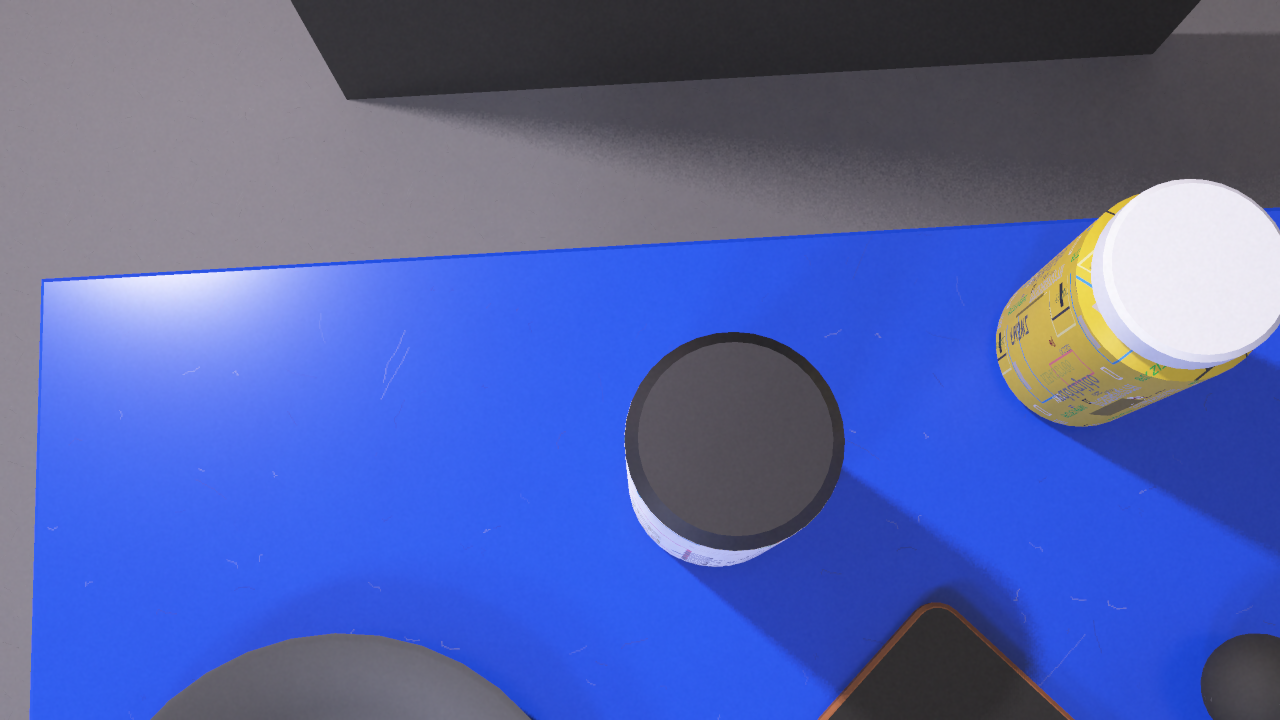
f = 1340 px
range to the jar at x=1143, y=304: 403mm.
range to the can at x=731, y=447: 397mm.
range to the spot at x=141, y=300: 532mm.
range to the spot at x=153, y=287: 533mm.
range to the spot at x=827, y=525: 514mm.
